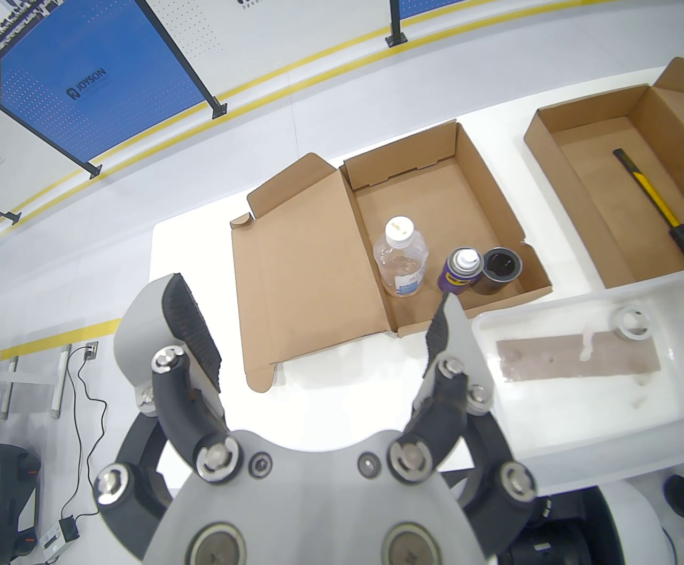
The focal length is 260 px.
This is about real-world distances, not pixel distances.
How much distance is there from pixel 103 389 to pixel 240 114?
2.19 m

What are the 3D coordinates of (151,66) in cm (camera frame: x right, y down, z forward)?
(-124.5, -158.5, 170.9)

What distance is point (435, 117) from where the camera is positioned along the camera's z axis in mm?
1474

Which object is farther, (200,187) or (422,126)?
(200,187)

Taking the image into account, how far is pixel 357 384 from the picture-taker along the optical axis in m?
0.41

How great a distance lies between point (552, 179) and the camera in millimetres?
406

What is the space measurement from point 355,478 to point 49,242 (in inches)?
135.59

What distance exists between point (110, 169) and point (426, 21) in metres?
2.97

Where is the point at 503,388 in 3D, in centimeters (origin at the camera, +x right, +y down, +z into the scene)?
(25.8, 14.8, 35.6)

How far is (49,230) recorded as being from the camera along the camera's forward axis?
2.33 m

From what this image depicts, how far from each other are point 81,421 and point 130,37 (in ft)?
8.21

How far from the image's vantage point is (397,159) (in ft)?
1.55

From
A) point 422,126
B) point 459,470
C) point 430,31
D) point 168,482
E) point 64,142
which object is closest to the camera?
point 459,470

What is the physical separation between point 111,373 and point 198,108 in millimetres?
2163

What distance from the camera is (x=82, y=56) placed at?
152.1 centimetres

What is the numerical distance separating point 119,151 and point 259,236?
2.83 m

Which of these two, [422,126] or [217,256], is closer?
[217,256]

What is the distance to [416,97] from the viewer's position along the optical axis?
5.125ft

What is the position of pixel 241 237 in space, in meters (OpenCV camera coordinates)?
(-0.178, -0.104, 0.549)

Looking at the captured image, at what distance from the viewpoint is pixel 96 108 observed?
190.1 cm

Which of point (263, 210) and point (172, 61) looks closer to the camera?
point (263, 210)

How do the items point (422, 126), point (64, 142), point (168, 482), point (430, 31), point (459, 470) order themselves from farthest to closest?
point (64, 142), point (430, 31), point (422, 126), point (168, 482), point (459, 470)

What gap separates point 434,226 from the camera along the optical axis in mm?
452
